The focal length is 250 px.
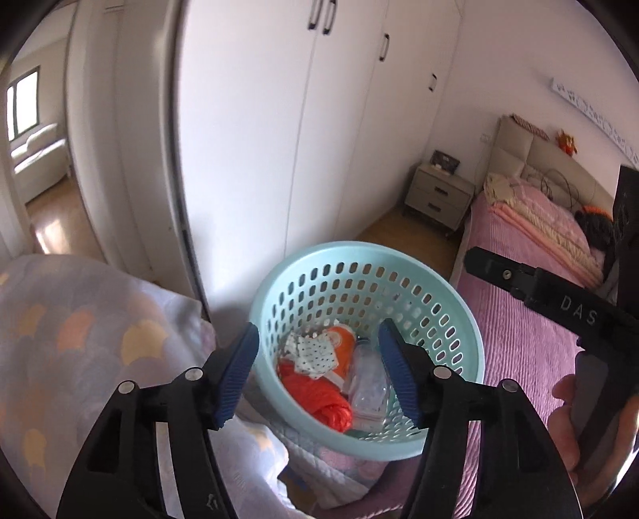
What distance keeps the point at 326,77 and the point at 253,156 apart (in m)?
0.319

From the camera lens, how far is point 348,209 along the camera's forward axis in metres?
1.159

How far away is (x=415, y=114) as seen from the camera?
124.3 centimetres

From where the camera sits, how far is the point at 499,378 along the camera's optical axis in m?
0.398

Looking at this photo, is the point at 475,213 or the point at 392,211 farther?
the point at 392,211

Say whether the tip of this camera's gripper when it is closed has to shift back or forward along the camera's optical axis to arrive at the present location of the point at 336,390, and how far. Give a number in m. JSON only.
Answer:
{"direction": "forward", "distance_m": 0.148}

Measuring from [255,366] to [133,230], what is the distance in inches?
41.11

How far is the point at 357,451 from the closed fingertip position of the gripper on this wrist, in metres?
0.099

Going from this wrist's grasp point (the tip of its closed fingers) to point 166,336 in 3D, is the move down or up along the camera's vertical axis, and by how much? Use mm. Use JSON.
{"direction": "down", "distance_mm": 26}

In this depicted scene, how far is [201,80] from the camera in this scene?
11.27 inches

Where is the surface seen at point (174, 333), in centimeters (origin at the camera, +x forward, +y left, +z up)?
(18.5, 12.8, -6.1)

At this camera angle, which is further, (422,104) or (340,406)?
(422,104)

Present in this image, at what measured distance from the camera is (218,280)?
2.070 feet

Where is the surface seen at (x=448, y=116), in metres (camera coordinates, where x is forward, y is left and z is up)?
(1.570, -1.078, 1.227)

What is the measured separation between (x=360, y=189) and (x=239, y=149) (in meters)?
0.797

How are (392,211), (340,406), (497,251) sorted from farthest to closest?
(392,211) → (497,251) → (340,406)

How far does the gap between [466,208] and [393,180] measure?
619mm

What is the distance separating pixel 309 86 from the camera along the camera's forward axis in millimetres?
509

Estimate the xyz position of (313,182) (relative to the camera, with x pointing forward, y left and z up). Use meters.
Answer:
(0.787, 0.019, 0.270)

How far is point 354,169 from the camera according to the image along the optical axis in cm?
98.3

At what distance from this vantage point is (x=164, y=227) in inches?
19.73

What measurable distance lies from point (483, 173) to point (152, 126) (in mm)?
2192

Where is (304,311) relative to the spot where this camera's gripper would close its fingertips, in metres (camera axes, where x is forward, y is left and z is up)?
(0.203, 0.020, -0.030)

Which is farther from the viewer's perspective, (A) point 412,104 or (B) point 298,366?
(A) point 412,104

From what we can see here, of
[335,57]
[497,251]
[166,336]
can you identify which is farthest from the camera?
[497,251]

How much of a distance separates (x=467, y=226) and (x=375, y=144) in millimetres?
951

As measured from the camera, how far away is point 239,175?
500 millimetres
